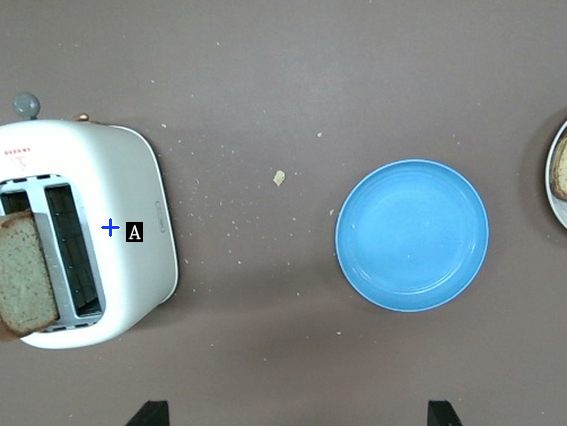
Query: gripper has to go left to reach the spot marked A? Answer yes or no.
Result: Yes.
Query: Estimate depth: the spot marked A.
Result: 41.5 cm.
